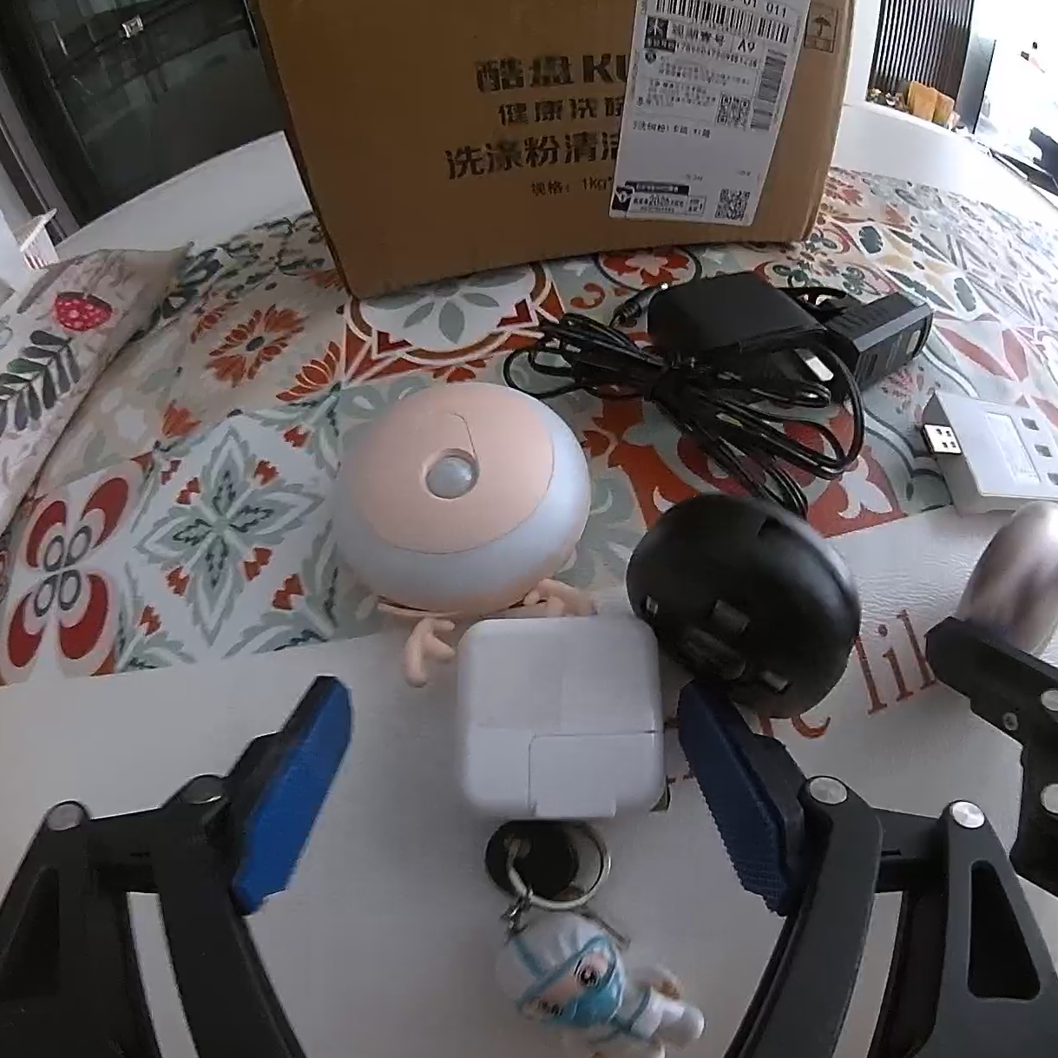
**Question:** Could a parallel gripper set to 60 millimeters close around the white power adapter near [560, 698]?
**Answer:** yes

**Question:** Given the cardboard box and the white power adapter near [560, 698], return the one farther from the camera.
**Answer:** The cardboard box is further.

**Question:** From this vantage point, how far off is the medic-figure keychain, in mm?
**Answer:** 83 millimeters, roughly.

